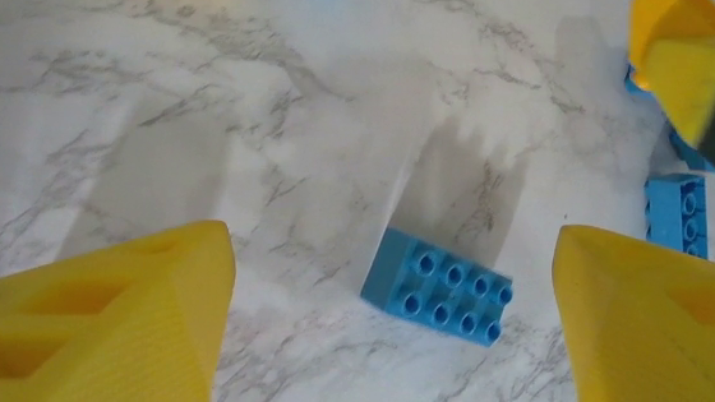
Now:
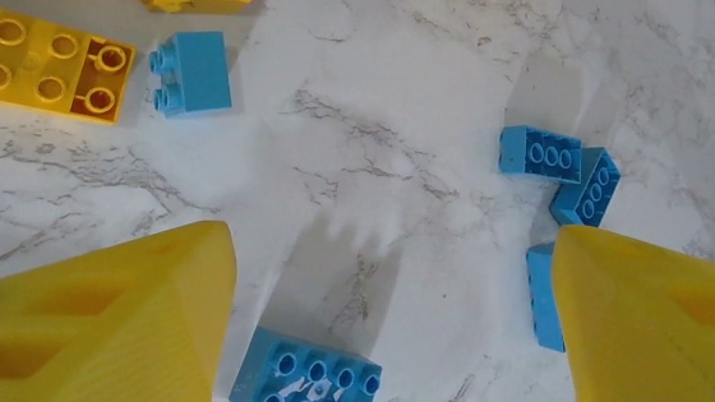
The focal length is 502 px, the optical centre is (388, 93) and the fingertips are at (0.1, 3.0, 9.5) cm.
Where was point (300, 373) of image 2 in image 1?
[437, 276]
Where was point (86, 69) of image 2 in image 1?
out of view
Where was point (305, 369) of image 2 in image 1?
[443, 272]
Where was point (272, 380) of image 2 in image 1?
[410, 281]
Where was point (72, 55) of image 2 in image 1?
out of view
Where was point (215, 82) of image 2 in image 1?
out of view
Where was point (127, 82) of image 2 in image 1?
out of view
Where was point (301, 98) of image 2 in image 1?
out of view
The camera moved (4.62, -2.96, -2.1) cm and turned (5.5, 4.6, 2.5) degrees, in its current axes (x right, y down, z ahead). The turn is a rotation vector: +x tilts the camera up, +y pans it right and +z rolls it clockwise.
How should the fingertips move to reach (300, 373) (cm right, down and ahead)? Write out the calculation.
In image 1: (437, 276)
Lens distortion: small
Corrected for the turn = (437, 276) rotated by (-5.5, -4.6, -2.5) degrees = (407, 330)
Disparity in x = 407 - 300 = 107 px
Pixels from centre = 407 - 388 = 19 px
Depth = (focal length · move right - pixels from centre · move ahead) / disparity = (502 · 4.62 - 19 · (-2.1)) / 107 = (2319.24 - (-39.9)) / 107 = 2359.14 / 107 = 22.0 cm
Right of the camera ≈ -3.9 cm
Down from the camera ≈ 12.4 cm
Offset = (right, down, depth) - fingertips = (-3.9, 12.4, 22.0) - (0.1, 3.0, 9.5) = (-4.0, 9.4, 12.5) cm
If I closed now, would that point be between the fingertips? no
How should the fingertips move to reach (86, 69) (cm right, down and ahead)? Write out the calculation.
In image 1: out of view, so can't triangulate
Estimated depth ≈ 18.7 cm
Right of the camera ≈ -11.4 cm
Down from the camera ≈ -0.9 cm
Offset = (right, down, depth) - fingertips = (-11.4, -0.9, 18.7) - (0.1, 3.0, 9.5) = (-11.5, -3.9, 9.2) cm
If I closed now, would that point be between the fingertips? no
